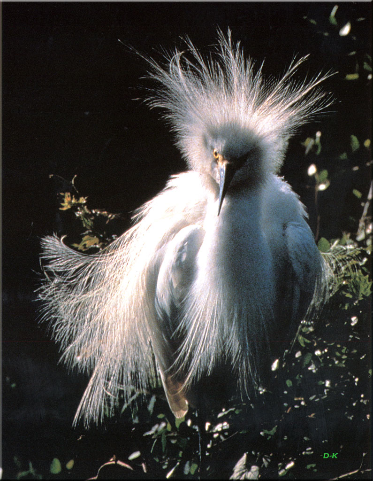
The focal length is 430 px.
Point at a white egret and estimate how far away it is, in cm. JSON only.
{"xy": [198, 245], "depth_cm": 52.7}
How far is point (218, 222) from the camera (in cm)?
51.4
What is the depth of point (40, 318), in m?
0.58
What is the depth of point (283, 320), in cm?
55.9
